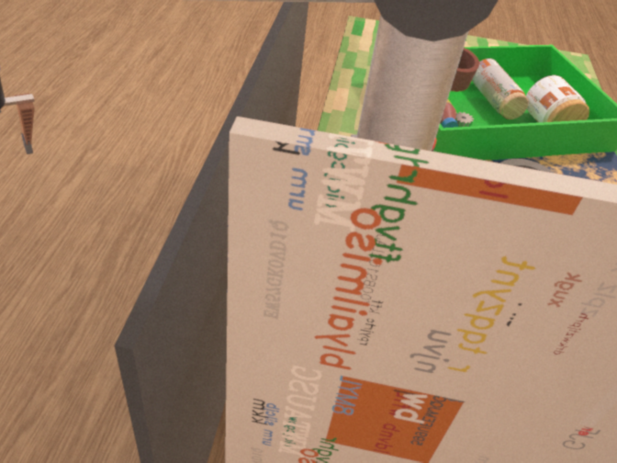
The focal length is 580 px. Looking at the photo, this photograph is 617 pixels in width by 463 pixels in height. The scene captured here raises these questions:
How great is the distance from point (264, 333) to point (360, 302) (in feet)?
0.338

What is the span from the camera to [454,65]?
20.43 inches

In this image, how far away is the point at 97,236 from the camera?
171.8 cm

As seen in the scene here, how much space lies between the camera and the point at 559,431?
1.821ft

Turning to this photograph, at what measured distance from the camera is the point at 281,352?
543 millimetres

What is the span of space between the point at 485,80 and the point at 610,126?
26.0 cm

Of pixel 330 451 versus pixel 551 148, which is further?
pixel 551 148

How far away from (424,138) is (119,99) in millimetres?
1939

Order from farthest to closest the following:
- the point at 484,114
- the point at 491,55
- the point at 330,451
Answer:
the point at 491,55
the point at 484,114
the point at 330,451

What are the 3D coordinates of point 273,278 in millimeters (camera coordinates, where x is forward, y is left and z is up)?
(474, 29, -39)

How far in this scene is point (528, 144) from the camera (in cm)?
109.7

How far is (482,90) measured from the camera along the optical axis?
1.240m

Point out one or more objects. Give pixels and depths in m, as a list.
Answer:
- jar [555,101]: 1.130 m

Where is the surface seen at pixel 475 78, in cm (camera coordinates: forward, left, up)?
(126.2, -36.1, 33.1)

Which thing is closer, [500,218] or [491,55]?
[500,218]

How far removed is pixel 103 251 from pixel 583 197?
1.524 m

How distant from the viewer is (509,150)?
1.095m

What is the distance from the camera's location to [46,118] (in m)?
2.114
